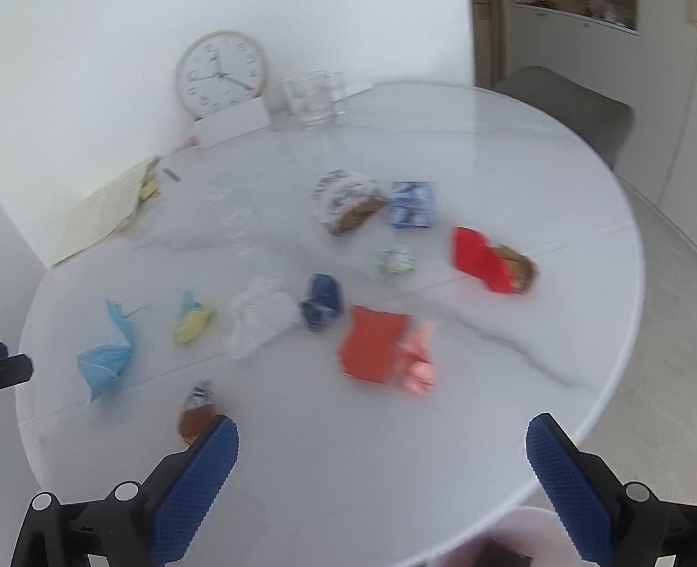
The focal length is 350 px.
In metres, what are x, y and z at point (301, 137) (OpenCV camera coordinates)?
(-0.106, -0.320, 0.717)

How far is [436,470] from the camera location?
0.23 m

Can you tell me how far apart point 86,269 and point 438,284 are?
2.222 ft

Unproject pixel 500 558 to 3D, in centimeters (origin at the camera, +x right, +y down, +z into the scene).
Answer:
(26.4, 48.6, 43.9)

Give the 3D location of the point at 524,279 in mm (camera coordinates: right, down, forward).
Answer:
(167, -7, 307)

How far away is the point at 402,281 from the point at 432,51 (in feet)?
2.92

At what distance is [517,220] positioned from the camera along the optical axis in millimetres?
404

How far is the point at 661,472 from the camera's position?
2.064ft

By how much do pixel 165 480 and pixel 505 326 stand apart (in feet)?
1.01

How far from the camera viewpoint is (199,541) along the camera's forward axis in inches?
8.71

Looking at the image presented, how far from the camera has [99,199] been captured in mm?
719

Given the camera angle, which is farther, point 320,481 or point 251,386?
point 251,386

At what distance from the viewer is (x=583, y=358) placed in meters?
0.26

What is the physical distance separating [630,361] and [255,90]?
4.766 feet

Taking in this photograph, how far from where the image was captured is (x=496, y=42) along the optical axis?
218.0cm

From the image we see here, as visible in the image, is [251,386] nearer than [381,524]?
No

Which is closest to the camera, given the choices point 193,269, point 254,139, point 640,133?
point 193,269

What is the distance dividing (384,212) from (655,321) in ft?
4.21

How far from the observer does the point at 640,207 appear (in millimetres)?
1433

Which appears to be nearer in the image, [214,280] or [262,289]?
[262,289]

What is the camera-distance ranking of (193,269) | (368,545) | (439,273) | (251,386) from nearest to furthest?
1. (368,545)
2. (251,386)
3. (439,273)
4. (193,269)

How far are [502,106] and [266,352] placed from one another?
0.73 m

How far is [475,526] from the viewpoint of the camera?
0.20m
